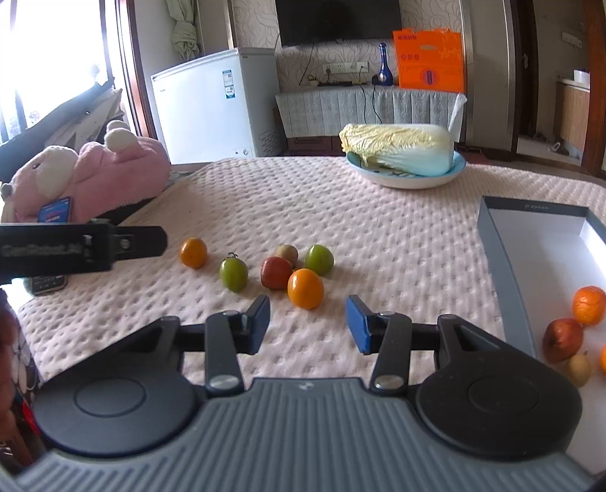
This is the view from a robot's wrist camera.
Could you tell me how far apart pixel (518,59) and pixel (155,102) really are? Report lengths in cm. Best guess: 283.9cm.
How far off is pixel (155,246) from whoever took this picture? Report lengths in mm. I'd say 151mm.
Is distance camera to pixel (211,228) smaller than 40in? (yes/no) Yes.
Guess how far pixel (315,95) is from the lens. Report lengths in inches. The depth is 66.2in.
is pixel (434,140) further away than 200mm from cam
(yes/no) Yes.
